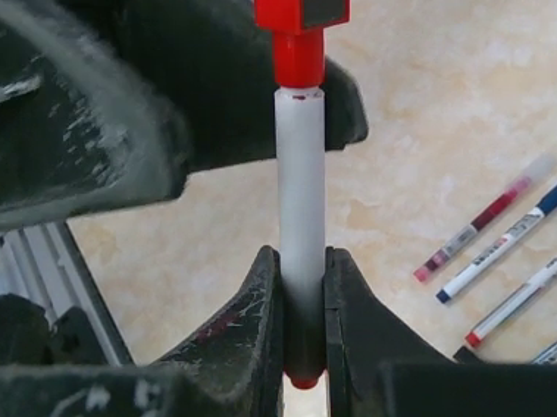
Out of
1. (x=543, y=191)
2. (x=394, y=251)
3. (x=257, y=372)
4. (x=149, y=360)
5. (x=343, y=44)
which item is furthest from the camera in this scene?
(x=343, y=44)

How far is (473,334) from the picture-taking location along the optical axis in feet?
1.28

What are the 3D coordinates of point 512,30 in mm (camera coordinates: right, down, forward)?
(220, -168, 516)

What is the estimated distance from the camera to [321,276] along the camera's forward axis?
0.12m

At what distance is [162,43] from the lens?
14.0 centimetres

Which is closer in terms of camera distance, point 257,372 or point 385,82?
point 257,372

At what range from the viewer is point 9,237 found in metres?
0.76

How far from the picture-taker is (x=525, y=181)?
43.3 cm

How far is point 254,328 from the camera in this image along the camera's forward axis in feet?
0.31

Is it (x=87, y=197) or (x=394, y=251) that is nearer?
(x=87, y=197)

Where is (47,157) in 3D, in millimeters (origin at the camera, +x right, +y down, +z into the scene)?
(-42, -9, 110)

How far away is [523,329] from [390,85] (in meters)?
0.28

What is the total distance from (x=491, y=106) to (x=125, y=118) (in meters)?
0.46

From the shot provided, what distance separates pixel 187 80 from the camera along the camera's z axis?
13.9 cm

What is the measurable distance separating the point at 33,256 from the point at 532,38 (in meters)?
0.61

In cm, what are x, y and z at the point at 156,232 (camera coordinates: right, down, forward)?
(-12.8, 2.5, 62.8)

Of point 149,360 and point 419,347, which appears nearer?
point 419,347

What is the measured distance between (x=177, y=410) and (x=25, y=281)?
2.386 feet

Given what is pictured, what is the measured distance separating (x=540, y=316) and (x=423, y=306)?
8.4 centimetres

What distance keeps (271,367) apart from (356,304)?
0.03 m

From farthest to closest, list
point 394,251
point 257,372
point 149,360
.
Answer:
point 149,360
point 394,251
point 257,372

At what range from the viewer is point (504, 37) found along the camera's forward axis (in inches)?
20.29

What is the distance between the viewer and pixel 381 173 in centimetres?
51.2
